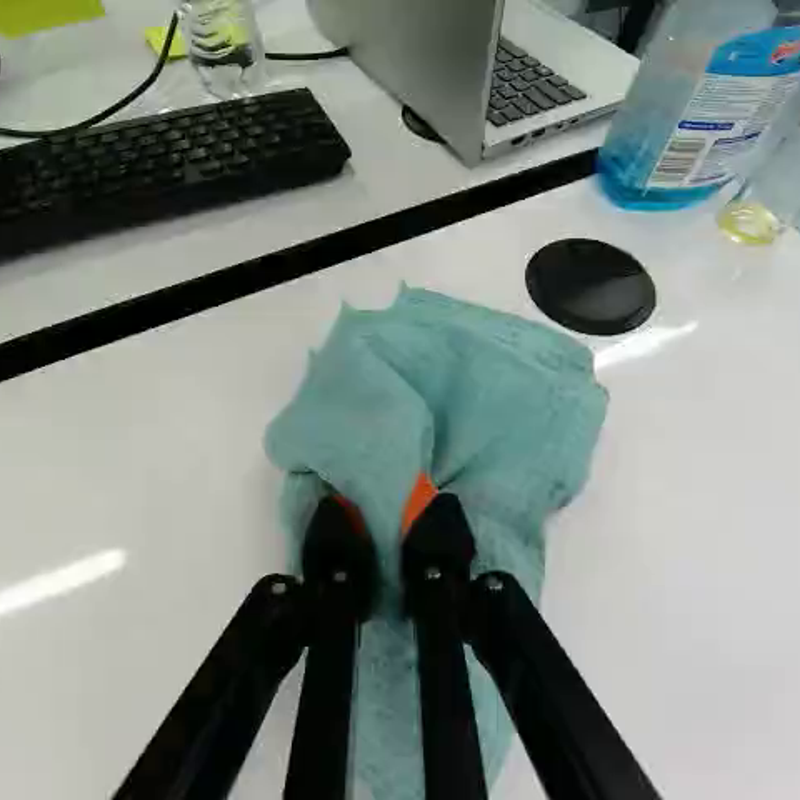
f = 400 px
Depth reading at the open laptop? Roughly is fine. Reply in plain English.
The open laptop lies at roughly 30cm from the camera.
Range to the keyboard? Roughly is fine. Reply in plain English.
The keyboard lies at roughly 28cm from the camera.
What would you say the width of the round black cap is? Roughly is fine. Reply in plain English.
The breadth of the round black cap is about 9cm.
